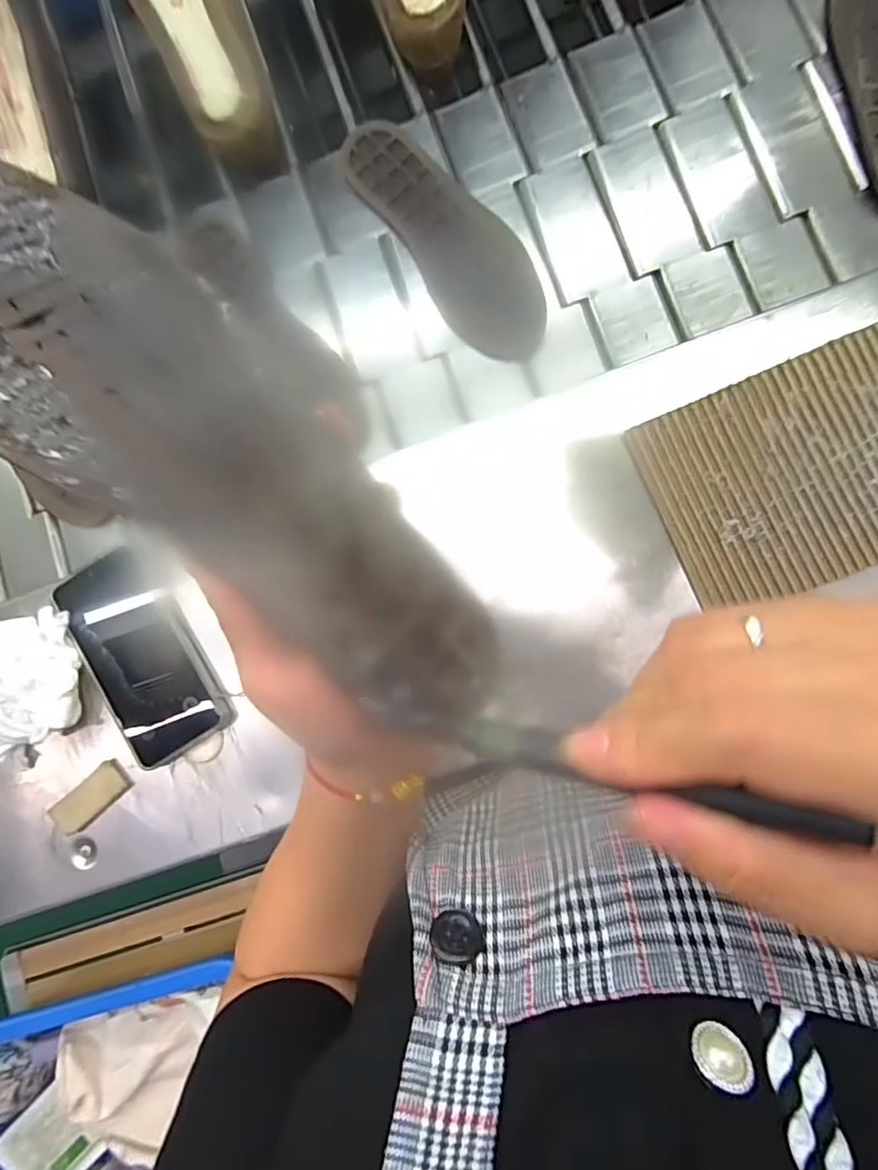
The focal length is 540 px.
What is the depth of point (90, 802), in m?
0.415
